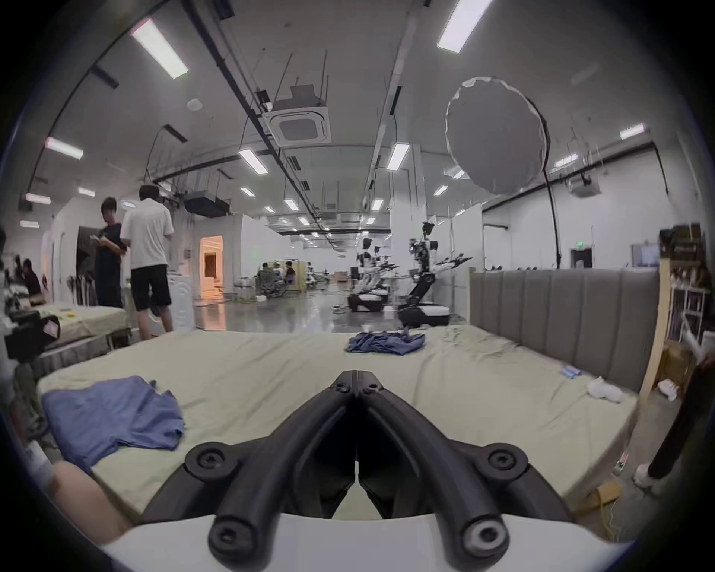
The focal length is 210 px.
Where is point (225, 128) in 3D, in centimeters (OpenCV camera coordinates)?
(-390.6, -466.0, 427.5)

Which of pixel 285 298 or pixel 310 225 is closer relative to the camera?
pixel 285 298

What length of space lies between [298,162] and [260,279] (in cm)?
472.9

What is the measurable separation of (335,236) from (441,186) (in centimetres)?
532.5

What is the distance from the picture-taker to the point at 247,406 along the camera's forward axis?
1.465ft

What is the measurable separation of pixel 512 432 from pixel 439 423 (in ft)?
0.57

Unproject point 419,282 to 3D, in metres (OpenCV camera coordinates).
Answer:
(0.867, -0.062, 2.860)

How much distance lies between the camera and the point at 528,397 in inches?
16.14

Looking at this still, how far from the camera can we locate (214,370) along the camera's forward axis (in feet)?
2.04

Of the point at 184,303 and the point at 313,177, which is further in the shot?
the point at 313,177

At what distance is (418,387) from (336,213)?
8960mm

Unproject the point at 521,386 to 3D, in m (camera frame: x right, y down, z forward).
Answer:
(0.501, 0.306, 0.471)

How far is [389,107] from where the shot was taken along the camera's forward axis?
3.39m

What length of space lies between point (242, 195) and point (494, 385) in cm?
984.3

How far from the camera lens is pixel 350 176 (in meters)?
8.27

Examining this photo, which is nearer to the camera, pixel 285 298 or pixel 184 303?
pixel 184 303

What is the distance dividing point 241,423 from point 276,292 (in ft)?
23.30

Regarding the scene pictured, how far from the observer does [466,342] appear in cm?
93.3

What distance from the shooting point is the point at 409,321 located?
8.979 feet

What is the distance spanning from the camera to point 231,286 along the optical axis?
683.3cm

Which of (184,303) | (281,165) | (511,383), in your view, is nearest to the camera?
(511,383)

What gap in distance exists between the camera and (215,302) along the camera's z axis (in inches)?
224.61

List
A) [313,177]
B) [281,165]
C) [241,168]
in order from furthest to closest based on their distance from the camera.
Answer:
[313,177] > [241,168] > [281,165]
